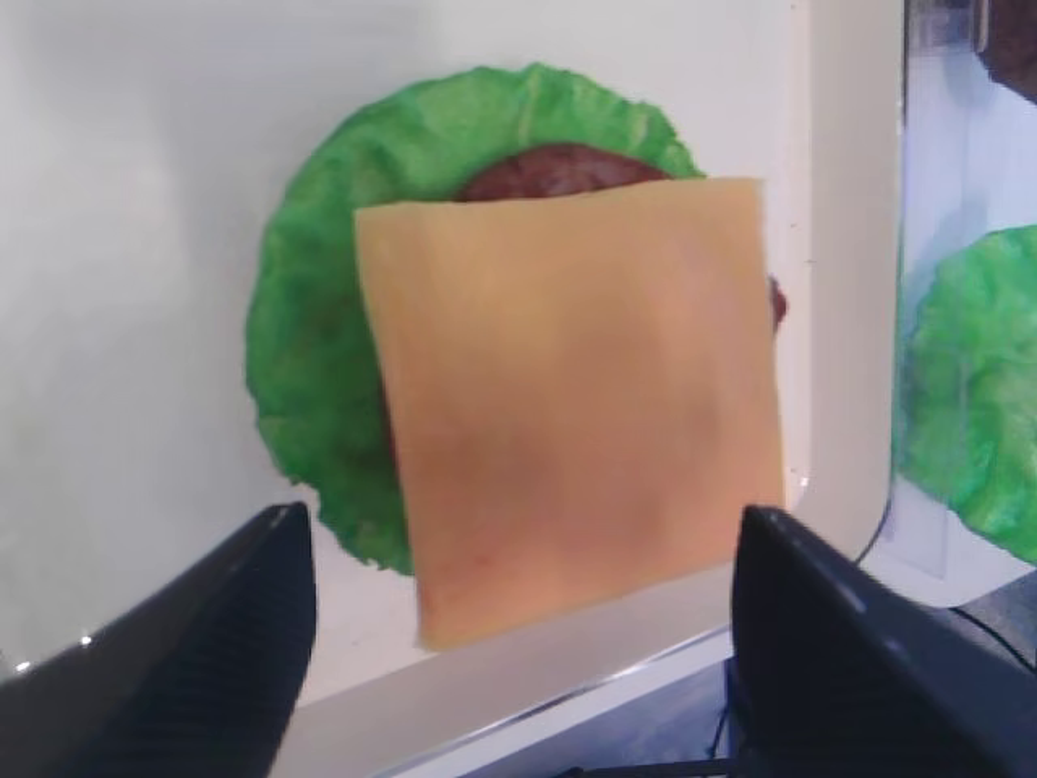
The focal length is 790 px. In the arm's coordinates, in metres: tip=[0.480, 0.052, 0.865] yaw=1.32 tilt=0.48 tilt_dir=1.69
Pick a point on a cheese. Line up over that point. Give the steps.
Cheese: at (574, 344)
Going straight down, the gripper lands at: (445, 467)
Offset right in the image ≈ 0.027 m
Offset up in the image ≈ 0.021 m
Image right, in the arm's axes = (cos(yaw), sin(yaw)) = (cos(1.32), sin(1.32)) = (0.248, 0.969)
Image up, in the arm's axes = (-sin(yaw), cos(yaw)) = (-0.969, 0.248)
Move = offset right · image right + offset up · image up = 0.027 · (0.248, 0.969) + 0.021 · (-0.969, 0.248) = (-0.014, 0.031) m
New position = tip + move = (0.480, 0.052) + (-0.014, 0.031) = (0.466, 0.083) m
Length of the move = √((-0.014)² + 0.031²) = 0.034 m
Lined up before moving (within 0.02 m)? 0.034 ≥ 0.02, so no
